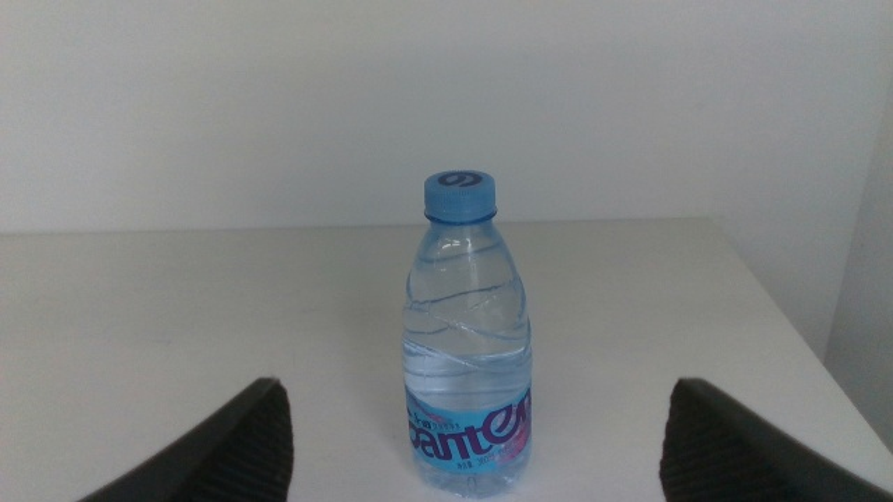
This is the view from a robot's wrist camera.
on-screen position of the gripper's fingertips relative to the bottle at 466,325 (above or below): Below.
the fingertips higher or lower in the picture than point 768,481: Higher.
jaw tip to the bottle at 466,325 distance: 0.15 m.
